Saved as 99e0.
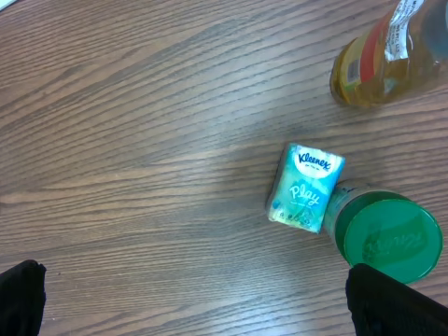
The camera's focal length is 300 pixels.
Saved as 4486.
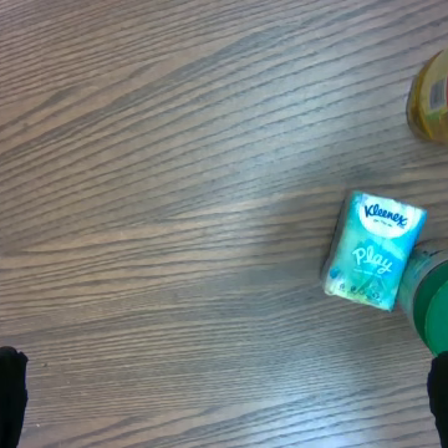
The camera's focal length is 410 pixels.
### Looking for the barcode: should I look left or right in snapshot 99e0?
Right.

